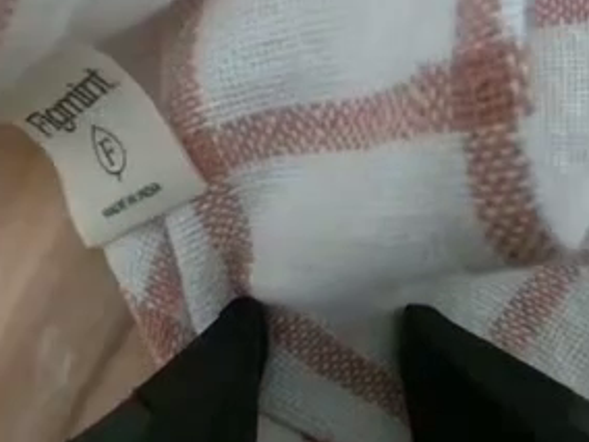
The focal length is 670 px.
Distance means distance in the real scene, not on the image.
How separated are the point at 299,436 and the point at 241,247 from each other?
32mm

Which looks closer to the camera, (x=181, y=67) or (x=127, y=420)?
(x=127, y=420)

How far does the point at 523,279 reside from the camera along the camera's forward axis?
10.9 cm

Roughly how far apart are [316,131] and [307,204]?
11 mm

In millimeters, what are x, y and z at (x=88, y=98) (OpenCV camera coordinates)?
(-32, -19, 103)

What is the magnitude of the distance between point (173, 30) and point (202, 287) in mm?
42

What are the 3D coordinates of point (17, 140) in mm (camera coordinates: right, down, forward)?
(-46, -13, 110)

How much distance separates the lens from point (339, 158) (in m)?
0.102

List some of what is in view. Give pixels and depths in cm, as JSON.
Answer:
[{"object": "small white label", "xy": [98, 142], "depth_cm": 10.4}]

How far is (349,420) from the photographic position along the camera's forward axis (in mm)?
108

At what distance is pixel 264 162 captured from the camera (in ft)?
0.348

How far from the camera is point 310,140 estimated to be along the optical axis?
10.4 centimetres

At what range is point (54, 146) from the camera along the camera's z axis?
104 mm

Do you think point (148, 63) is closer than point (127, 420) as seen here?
No

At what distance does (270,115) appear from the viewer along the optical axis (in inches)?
4.13

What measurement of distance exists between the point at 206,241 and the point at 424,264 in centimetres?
3.4

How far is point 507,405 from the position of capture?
73mm
